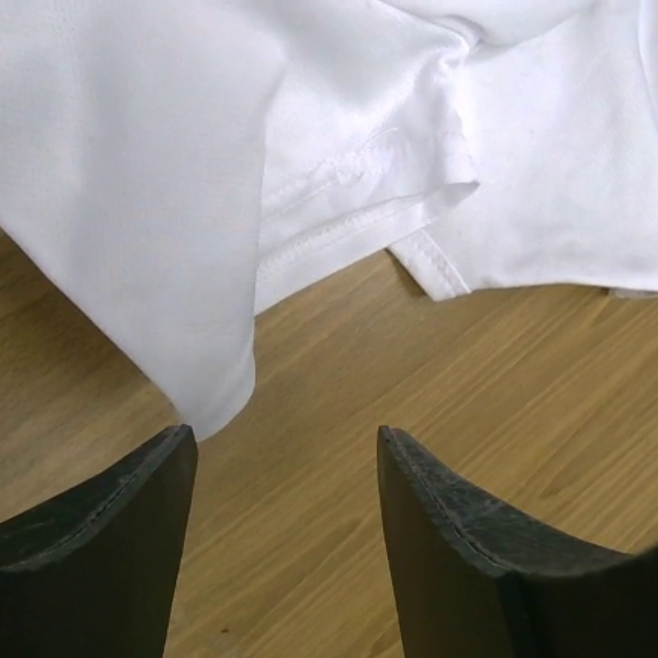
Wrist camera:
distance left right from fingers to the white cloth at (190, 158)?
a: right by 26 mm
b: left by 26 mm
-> b: left by 26 mm
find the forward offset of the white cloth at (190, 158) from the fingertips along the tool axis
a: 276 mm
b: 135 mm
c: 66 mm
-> c: 66 mm
